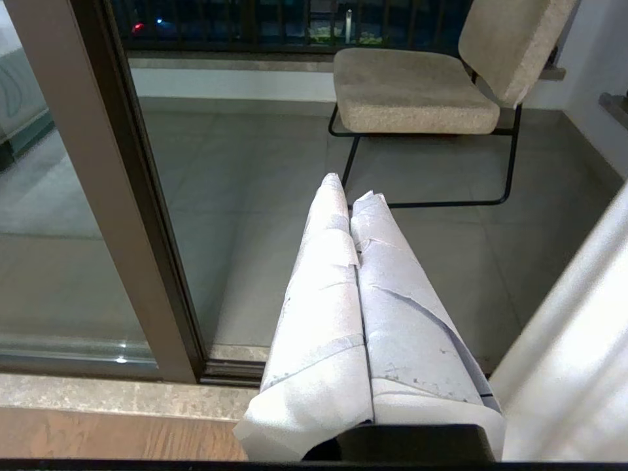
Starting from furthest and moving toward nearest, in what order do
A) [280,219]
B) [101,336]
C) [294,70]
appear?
[294,70] > [280,219] > [101,336]

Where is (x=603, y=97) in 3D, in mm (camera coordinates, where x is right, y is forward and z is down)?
(1170, 1712, -556)

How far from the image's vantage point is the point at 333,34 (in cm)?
211.7

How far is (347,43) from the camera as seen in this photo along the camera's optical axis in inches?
84.00

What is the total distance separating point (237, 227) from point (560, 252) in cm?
112.1

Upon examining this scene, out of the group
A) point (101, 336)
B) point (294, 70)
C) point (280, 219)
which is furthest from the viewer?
point (294, 70)

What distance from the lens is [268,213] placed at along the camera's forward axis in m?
1.589

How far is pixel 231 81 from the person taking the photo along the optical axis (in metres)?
2.162

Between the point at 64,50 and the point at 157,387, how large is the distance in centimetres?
78.5

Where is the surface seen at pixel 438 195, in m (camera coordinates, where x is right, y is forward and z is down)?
(0.490, 1.669, -0.152)

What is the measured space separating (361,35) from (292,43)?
0.343 metres

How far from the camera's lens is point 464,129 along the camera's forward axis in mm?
1440

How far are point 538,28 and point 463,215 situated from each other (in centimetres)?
63.7

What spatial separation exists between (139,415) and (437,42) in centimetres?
203.8

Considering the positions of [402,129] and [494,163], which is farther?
[494,163]

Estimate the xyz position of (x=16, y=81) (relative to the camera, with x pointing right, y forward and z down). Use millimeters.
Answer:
(-1164, 1656, -603)

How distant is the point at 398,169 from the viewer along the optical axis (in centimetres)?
179.0

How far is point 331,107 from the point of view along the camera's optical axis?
2152 millimetres

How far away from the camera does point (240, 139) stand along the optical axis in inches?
77.14

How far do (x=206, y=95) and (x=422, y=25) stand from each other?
112.9 centimetres

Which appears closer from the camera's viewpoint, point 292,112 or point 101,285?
point 101,285

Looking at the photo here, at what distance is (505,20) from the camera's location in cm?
143.8

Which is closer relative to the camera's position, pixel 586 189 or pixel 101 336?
pixel 101 336
